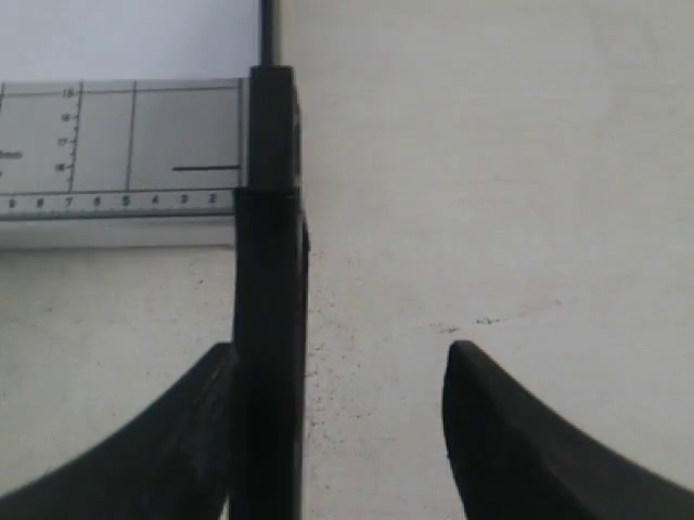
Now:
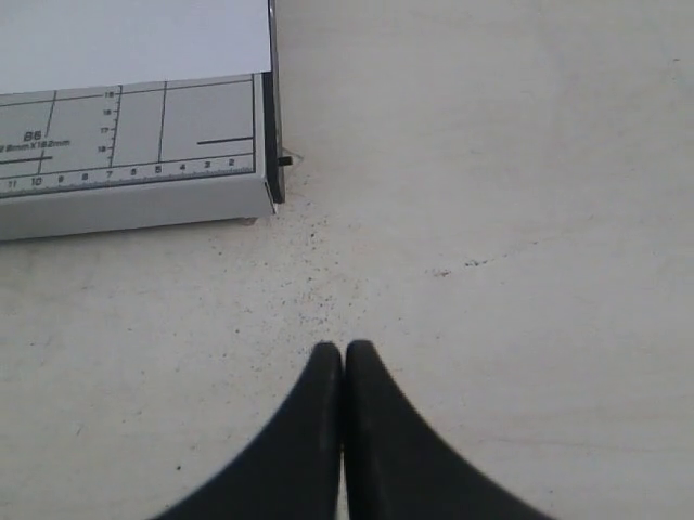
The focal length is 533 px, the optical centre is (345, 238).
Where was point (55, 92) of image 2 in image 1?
[3, 85]
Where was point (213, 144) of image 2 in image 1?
[191, 172]
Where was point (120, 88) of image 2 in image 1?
[81, 85]
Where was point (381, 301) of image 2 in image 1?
[376, 357]
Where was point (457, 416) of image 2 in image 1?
[446, 497]
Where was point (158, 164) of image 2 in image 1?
[127, 193]
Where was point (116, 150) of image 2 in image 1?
[77, 170]
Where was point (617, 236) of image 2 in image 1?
[652, 302]
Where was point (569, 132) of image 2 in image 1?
[618, 162]
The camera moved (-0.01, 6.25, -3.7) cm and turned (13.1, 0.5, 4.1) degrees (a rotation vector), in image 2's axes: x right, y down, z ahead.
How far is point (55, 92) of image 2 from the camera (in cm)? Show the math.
In image 1: (3, 85)
Lens distortion: small
Without the rotation = (3, 85) rotated by (-13.1, -0.5, -4.1) degrees = (2, 234)
Parallax in y = 234 − 92 = 142 px
Pixels from centre = 234 − 238 = -4 px
Depth = (focal length × move down − pixels from centre × move ahead) ÷ parallax = (533 × 6.25 − (-4) × (-3.7)) ÷ 142 = (3331.25 − 14.8) ÷ 142 = 3316.45 ÷ 142 = 23.4 cm
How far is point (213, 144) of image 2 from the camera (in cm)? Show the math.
In image 1: (191, 172)
Lens distortion: small
Without the rotation = (191, 172) rotated by (-13.1, -0.5, -4.1) degrees = (186, 306)
Parallax in y = 306 − 144 = 162 px
Pixels from centre = 306 − 238 = 68 px
Depth = (focal length × move down − pixels from centre × move ahead) ÷ parallax = (533 × 6.25 − 68 × (-3.7)) ÷ 162 = (3331.25 − (-251.6)) ÷ 162 = 3582.85 ÷ 162 = 22.1 cm
